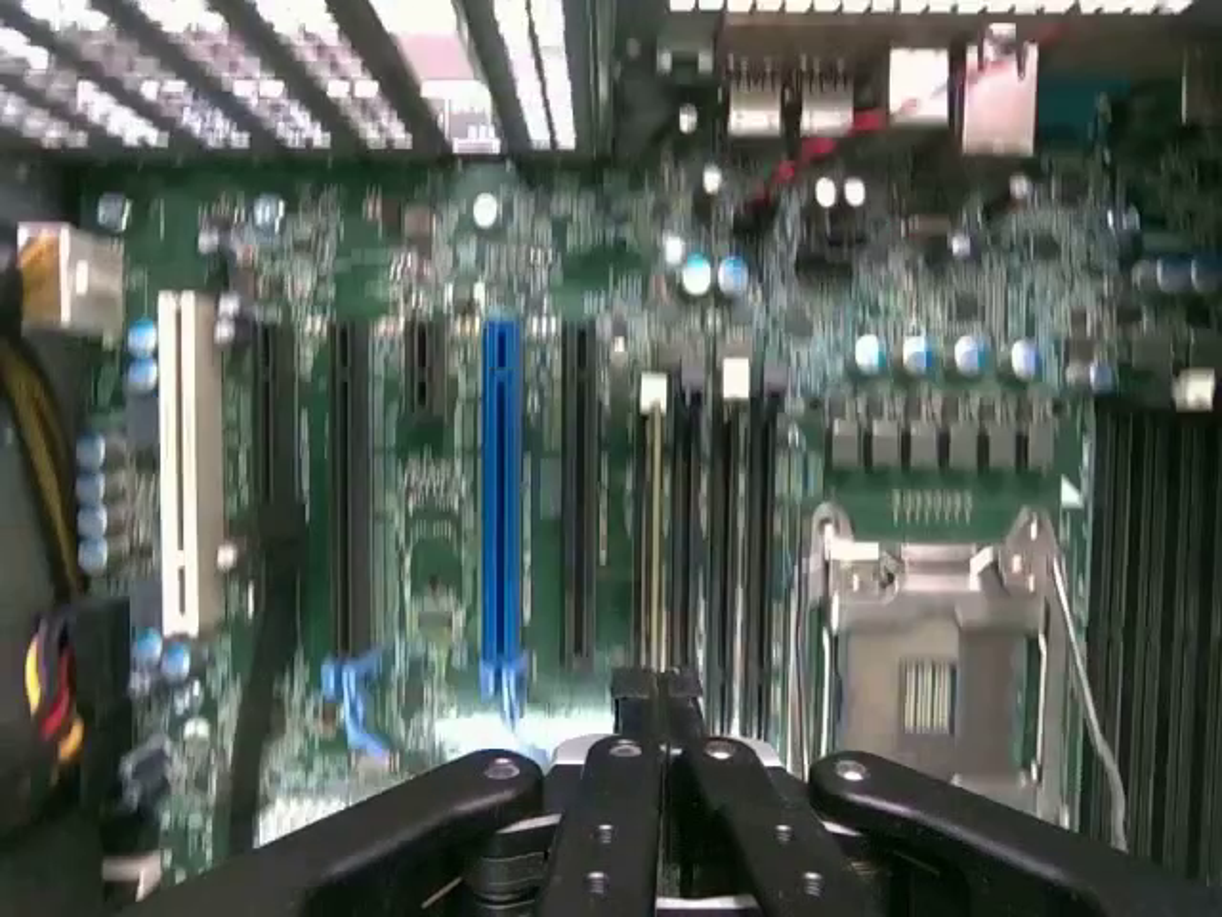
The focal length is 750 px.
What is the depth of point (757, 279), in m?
0.20
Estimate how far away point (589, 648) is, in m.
0.20
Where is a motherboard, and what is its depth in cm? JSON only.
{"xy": [455, 440], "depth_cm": 20.5}
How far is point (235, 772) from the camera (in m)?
0.20
